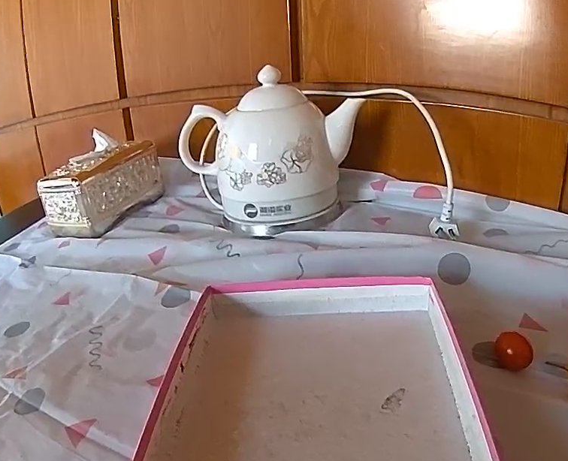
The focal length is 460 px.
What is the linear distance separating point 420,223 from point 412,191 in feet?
0.18

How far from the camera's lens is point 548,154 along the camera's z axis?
50.0 centimetres

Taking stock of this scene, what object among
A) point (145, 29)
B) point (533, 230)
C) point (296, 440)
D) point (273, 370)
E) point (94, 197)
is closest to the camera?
point (296, 440)

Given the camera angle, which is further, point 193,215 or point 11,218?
point 11,218

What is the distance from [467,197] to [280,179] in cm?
23.3

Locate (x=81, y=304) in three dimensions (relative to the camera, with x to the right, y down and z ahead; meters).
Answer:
(-0.217, 0.067, 0.457)

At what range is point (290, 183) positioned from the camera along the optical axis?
1.736 feet

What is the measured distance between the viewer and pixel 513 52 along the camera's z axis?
48.1cm

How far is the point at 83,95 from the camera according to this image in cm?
90.4

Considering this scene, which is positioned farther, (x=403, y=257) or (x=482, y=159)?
(x=482, y=159)

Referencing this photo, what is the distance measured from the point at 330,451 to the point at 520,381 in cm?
14.8

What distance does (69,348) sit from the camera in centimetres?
38.0

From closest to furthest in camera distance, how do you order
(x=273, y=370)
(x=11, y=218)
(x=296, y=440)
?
1. (x=296, y=440)
2. (x=273, y=370)
3. (x=11, y=218)

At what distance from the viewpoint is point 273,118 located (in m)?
0.52

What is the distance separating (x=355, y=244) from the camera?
47.1 cm

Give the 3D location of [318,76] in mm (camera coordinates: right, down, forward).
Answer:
(43, -222, 635)

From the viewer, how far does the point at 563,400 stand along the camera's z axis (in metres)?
0.26

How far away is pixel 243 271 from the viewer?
0.46 m

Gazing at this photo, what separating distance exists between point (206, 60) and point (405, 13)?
1.082 ft

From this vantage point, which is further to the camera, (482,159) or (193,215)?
(193,215)

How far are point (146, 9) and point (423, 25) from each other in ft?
1.60

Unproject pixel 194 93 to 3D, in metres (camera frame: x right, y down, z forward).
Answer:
(-0.154, -0.240, 0.764)

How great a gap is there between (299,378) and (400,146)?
0.40m
